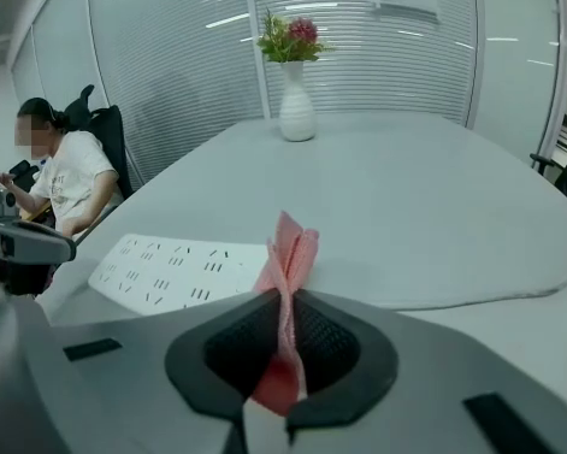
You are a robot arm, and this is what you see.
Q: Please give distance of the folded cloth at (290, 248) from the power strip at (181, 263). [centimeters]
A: approx. 11.6 cm
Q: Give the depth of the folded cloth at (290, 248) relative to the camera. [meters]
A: approx. 0.106 m
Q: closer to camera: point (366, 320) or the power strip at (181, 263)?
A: point (366, 320)
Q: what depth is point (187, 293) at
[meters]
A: approx. 0.137 m
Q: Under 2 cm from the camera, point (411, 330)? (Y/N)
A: N
